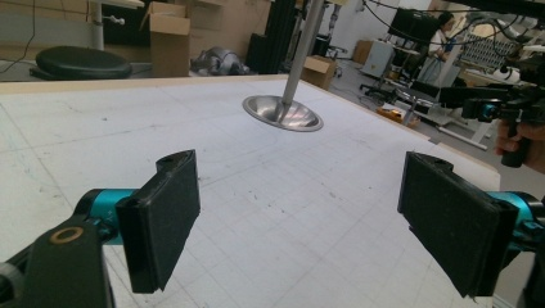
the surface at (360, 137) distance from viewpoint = 49.4 centimetres.
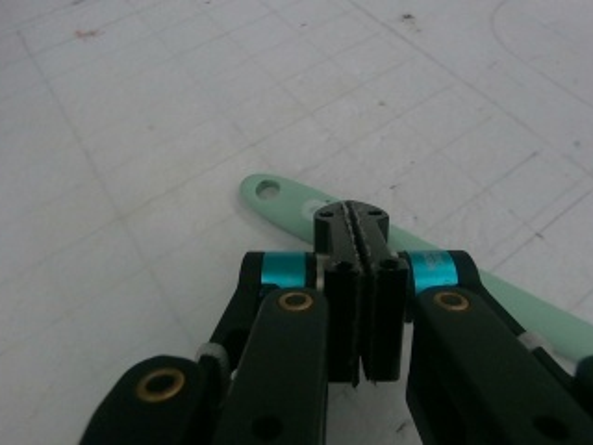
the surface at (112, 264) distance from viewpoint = 11.6 centimetres.
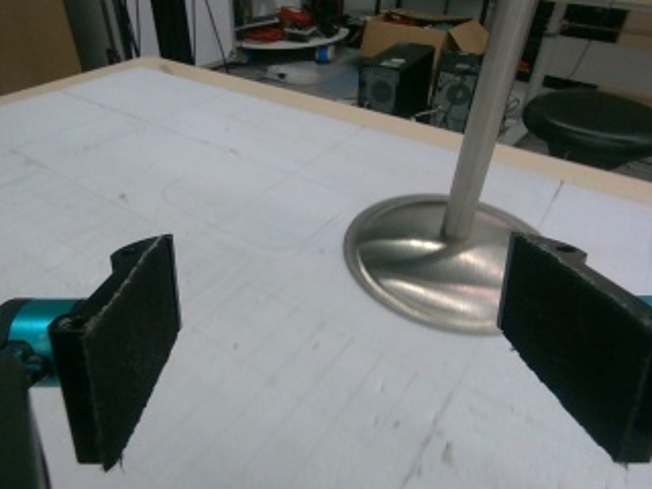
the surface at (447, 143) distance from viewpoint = 45.7 centimetres.
